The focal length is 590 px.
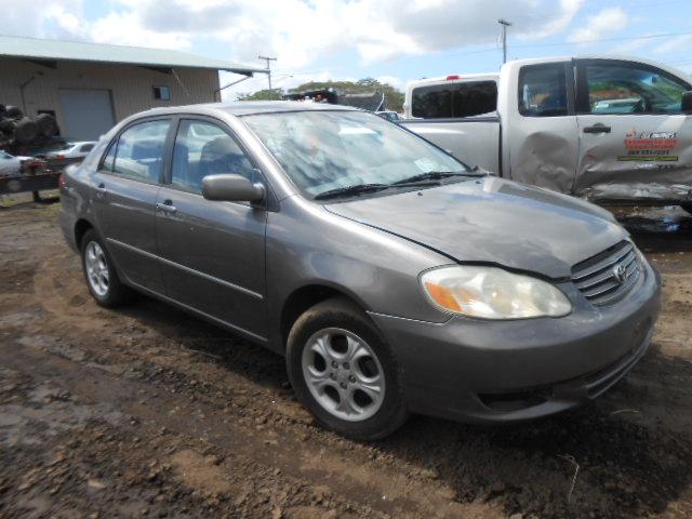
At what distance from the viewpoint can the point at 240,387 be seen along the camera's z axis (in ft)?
11.4

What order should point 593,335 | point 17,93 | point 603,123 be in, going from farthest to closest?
point 17,93
point 603,123
point 593,335

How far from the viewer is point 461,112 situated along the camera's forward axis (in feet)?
30.1

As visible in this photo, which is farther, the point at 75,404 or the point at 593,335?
the point at 75,404

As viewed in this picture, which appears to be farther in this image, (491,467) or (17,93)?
(17,93)

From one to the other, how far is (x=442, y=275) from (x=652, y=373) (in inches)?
70.5

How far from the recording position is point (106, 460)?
274 centimetres

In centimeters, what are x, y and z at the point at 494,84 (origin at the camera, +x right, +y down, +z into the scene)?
(223, -262, 886)

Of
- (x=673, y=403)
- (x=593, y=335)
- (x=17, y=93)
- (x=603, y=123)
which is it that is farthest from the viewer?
(x=17, y=93)

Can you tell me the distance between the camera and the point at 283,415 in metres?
3.13

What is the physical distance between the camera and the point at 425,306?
95.7 inches

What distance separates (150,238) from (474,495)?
8.54 feet

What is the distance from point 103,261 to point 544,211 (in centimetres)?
343

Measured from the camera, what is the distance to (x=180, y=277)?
372cm

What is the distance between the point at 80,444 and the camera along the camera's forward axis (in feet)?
9.40

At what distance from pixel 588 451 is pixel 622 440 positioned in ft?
0.67

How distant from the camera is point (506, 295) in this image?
2.41m

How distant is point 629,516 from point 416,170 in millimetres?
2182

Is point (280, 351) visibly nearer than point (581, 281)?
No

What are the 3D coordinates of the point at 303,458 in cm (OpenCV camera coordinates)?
(-20, 93, 274)

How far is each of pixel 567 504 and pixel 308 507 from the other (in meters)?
1.04

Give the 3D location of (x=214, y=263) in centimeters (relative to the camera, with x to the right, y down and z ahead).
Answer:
(-76, 2, 339)

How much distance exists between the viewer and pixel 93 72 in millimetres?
27344
